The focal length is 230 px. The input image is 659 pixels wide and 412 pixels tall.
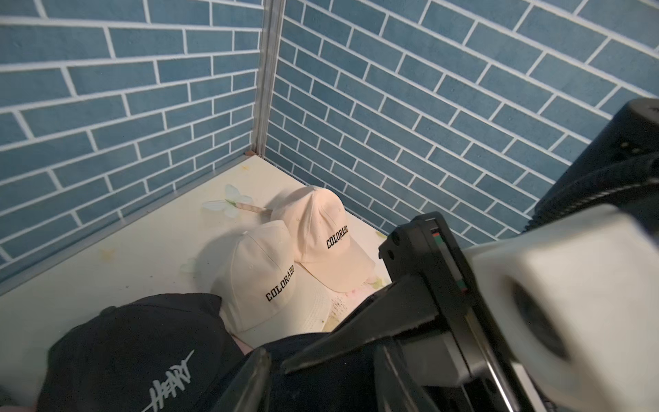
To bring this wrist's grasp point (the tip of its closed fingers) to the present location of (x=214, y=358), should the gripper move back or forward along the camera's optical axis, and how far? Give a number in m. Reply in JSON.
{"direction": "forward", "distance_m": 0.229}

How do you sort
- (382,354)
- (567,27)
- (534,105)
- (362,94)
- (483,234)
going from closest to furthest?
(382,354) < (567,27) < (534,105) < (362,94) < (483,234)

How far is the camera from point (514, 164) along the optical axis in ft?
1.66

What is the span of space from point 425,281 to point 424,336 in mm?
24

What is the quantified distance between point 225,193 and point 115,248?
23.7 centimetres

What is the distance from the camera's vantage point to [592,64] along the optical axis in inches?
15.24

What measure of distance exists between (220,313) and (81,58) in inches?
15.33

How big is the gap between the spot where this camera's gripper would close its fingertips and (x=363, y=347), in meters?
0.02

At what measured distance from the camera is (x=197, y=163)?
599mm

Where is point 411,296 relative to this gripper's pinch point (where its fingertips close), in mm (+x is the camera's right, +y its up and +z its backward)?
(44, 16, -17)

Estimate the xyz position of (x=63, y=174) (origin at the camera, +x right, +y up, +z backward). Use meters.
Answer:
(-0.397, 0.069, -0.354)

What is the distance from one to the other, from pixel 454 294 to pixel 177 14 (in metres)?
0.55

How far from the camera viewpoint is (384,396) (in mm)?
73

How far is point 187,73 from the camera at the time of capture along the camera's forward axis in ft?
1.49

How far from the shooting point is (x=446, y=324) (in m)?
0.10

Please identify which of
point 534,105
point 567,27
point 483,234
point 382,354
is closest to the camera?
point 382,354

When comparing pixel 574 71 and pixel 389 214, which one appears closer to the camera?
pixel 574 71

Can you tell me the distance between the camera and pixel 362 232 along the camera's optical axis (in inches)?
25.74

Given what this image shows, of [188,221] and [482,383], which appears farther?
[188,221]

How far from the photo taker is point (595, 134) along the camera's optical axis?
0.43 m

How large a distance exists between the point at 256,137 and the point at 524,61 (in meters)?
0.67

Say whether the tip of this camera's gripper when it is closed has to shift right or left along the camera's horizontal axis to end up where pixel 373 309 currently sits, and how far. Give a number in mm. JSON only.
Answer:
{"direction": "right", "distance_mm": 25}

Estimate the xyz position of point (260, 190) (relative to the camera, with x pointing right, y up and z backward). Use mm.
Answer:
(-167, 78, -629)

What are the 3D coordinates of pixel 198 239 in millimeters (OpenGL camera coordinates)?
(-254, -35, -474)

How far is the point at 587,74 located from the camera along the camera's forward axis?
0.40m

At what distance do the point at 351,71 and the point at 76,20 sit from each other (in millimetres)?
471

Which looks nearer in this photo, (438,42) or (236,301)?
(236,301)
